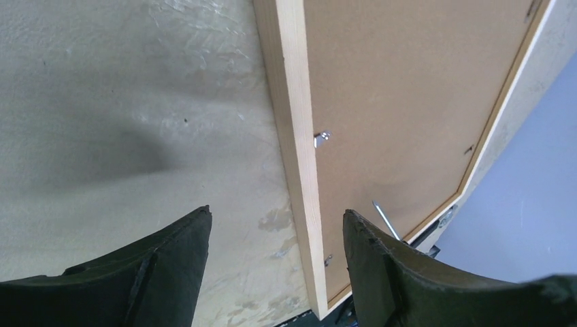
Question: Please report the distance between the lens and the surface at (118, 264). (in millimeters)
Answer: It's roughly 75 mm from the lens.

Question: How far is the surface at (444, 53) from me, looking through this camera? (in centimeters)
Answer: 24.1 cm.

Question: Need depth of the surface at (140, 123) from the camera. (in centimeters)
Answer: Estimated at 13.5 cm.

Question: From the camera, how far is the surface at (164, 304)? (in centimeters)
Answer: It's about 9.0 cm away.

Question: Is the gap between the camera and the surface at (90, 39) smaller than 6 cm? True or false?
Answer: false

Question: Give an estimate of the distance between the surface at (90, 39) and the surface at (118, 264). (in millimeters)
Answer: They're about 85 mm apart.

